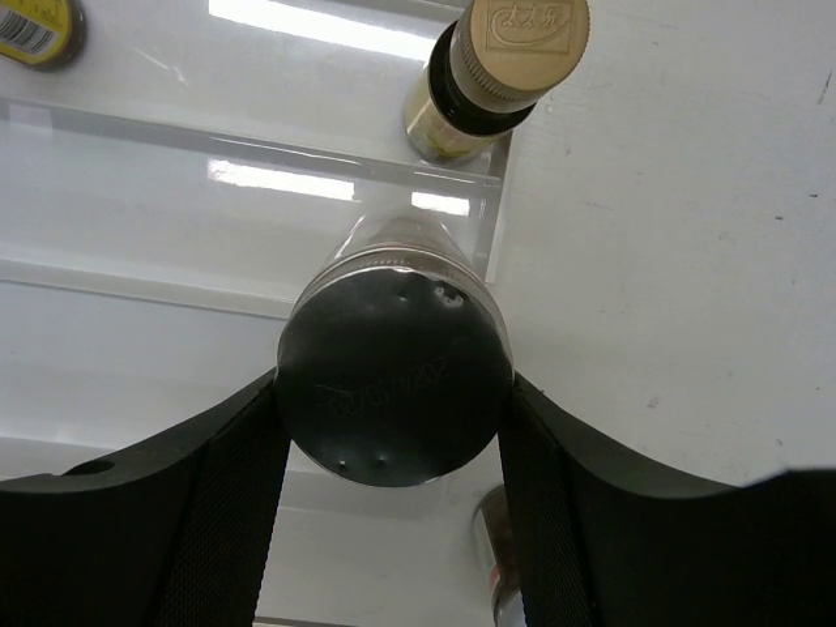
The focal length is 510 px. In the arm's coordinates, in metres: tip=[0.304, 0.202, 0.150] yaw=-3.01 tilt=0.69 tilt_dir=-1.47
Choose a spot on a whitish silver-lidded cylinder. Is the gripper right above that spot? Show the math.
Whitish silver-lidded cylinder: at (392, 379)
Going straight down, the gripper lands at: (396, 378)
Gap right in the picture ≈ -0.001 m
Gap up in the picture ≈ 0.009 m
Picture right, in the arm's axes = (cos(yaw), sin(yaw)) = (cos(-3.01), sin(-3.01)) = (-0.991, -0.131)
Picture up, in the arm's axes = (-sin(yaw), cos(yaw)) = (0.131, -0.991)
Move = gap right * picture right + gap up * picture up = -0.001 * (-0.991, -0.131) + 0.009 * (0.131, -0.991) = (0.002, -0.009) m
Target = tip + move = (0.304, 0.202) + (0.002, -0.009) = (0.306, 0.193) m
Length of the move = sqrt(0.002^2 + (-0.009)^2) = 0.009 m
Lined up (within 0.02 m)? 0.009 < 0.02, so yes
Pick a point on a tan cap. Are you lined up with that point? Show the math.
Tan cap: at (494, 65)
Going straight down, the gripper lands at: (396, 378)
Gap right in the picture ≈ 0.022 m
Gap up in the picture ≈ 0.080 m
Picture right, in the arm's axes = (cos(yaw), sin(yaw)) = (cos(-3.01), sin(-3.01)) = (-0.991, -0.131)
Picture up, in the arm's axes = (-sin(yaw), cos(yaw)) = (0.131, -0.991)
Move = gap right * picture right + gap up * picture up = 0.022 * (-0.991, -0.131) + 0.080 * (0.131, -0.991) = (-0.011, -0.082) m
Target = tip + move = (0.304, 0.202) + (-0.011, -0.082) = (0.293, 0.120) m
Length of the move = sqrt((-0.011)^2 + (-0.082)^2) = 0.083 m
Lined up (within 0.02 m)? 0.083 >= 0.02, so no
